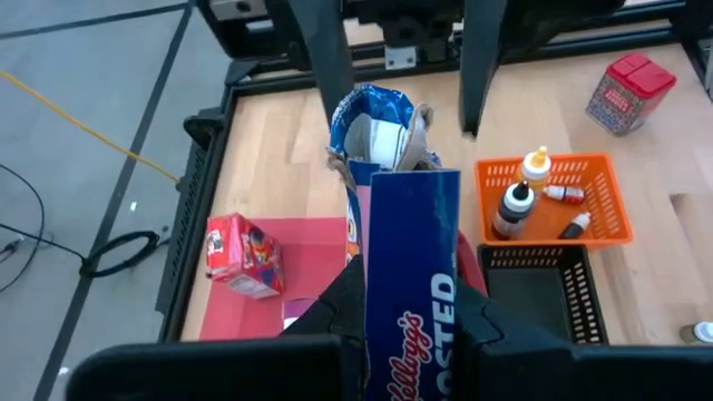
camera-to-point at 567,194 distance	445 mm.
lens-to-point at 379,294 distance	65 mm.
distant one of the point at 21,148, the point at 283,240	The point at 21,148.
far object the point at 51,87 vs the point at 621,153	The point at 51,87.
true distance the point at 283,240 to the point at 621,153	469 mm.
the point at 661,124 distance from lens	479 mm.
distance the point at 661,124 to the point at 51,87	2980 mm.
